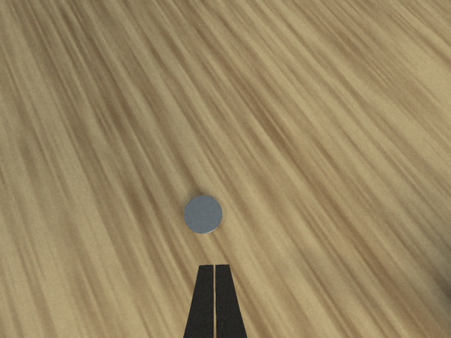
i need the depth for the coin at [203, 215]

148mm

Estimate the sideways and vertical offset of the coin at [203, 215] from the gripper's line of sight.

5mm left, 8mm up

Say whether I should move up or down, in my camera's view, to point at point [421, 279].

down

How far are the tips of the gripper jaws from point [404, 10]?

212mm

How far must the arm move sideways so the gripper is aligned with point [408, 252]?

95mm right

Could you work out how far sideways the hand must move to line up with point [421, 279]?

98mm right

